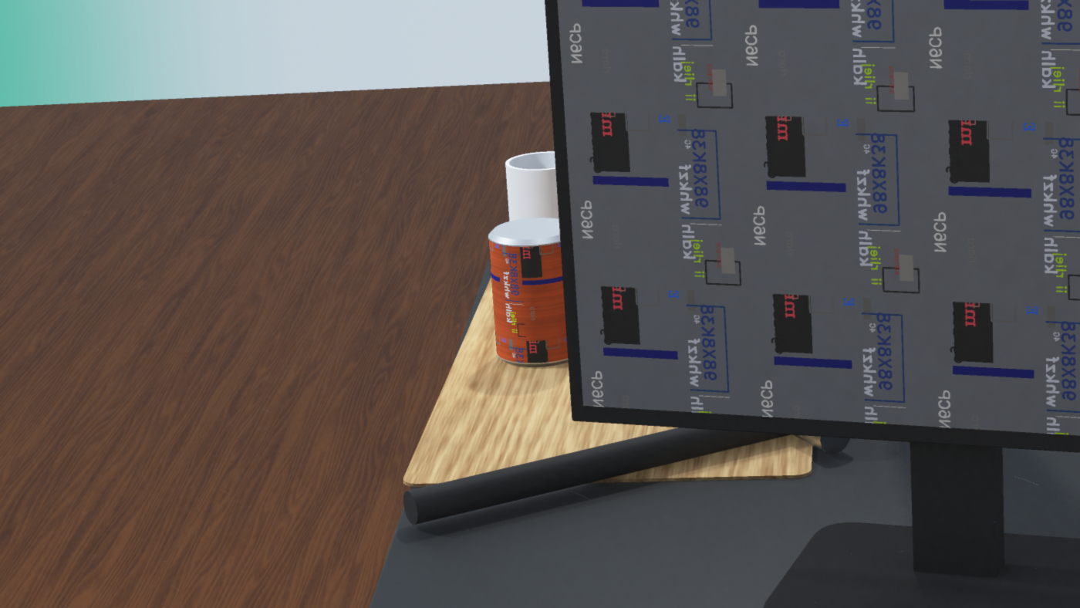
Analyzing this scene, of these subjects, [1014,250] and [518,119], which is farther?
[518,119]

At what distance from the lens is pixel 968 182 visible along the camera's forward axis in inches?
69.04

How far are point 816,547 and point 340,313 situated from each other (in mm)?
3335

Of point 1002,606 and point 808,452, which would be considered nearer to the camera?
point 1002,606

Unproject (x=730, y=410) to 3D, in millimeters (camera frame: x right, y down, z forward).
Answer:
(125, 70, 1857)

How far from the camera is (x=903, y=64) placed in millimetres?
1746

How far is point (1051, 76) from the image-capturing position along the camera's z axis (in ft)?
5.627

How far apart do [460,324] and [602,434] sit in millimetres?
2912

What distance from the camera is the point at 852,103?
1765 millimetres

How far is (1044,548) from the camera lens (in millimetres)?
1879

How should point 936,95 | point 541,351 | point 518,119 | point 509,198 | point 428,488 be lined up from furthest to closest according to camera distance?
1. point 518,119
2. point 509,198
3. point 541,351
4. point 428,488
5. point 936,95

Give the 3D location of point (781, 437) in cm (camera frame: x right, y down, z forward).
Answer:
(18.2, 10.0, 213.7)

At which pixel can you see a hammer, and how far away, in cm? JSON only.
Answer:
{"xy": [582, 469], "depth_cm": 205.5}

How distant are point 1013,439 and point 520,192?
893mm

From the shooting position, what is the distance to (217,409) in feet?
15.459

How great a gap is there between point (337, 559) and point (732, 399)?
2.243m

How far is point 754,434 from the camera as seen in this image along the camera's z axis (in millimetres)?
2115

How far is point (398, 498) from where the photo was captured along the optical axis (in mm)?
4257
